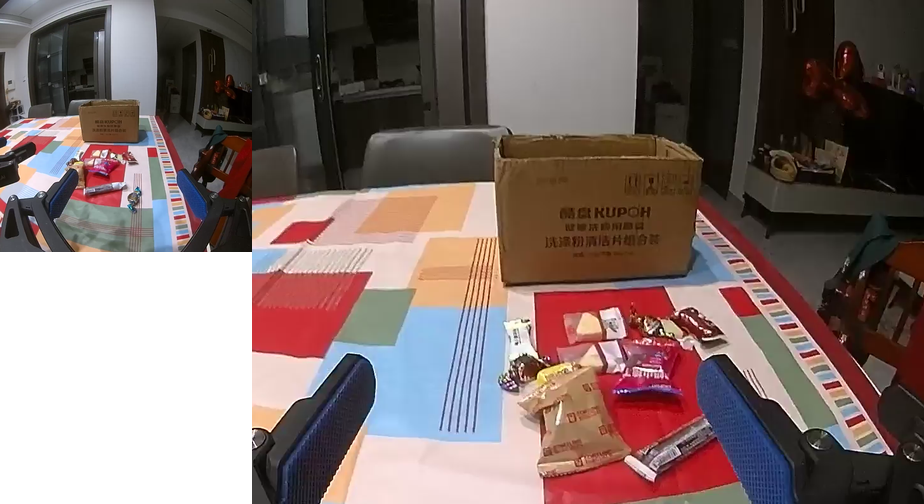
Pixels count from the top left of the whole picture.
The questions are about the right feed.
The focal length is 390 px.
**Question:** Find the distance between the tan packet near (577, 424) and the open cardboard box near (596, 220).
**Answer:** Around 23.8 cm

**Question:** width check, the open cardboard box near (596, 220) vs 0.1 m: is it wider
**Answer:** Yes

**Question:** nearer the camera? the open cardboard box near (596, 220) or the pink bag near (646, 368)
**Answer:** The pink bag

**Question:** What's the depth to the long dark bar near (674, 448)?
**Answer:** Around 24.0 cm

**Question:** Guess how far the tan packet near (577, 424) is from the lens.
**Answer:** Around 25.3 cm

